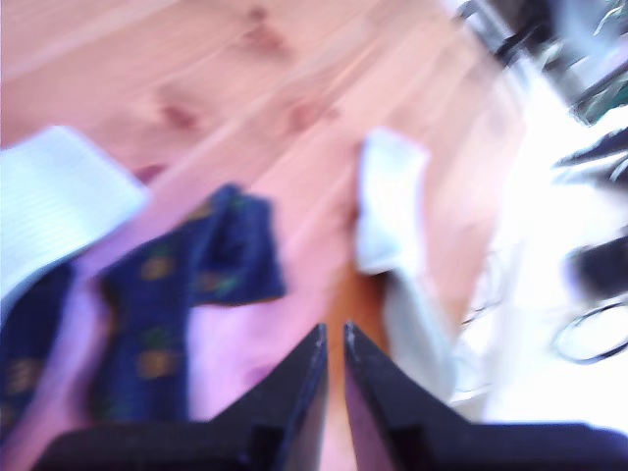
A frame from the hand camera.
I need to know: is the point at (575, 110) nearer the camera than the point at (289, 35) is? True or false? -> false
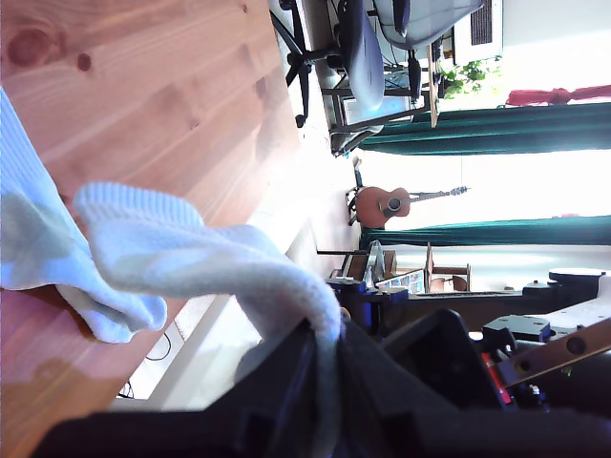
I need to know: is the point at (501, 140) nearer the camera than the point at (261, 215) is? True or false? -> false
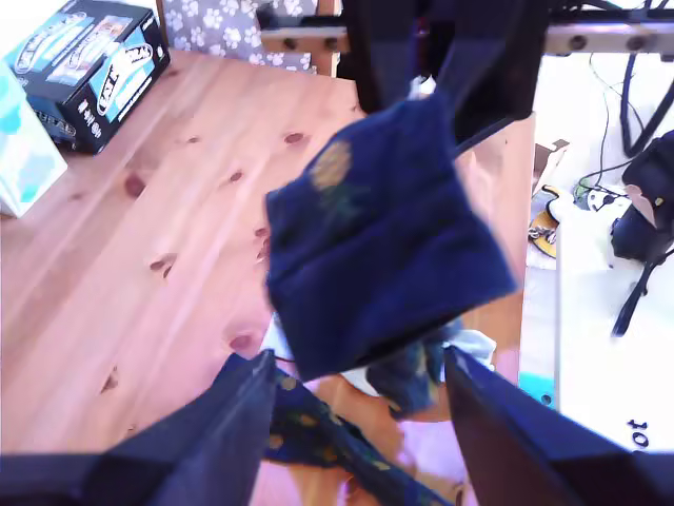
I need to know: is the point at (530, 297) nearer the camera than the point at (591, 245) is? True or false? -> false
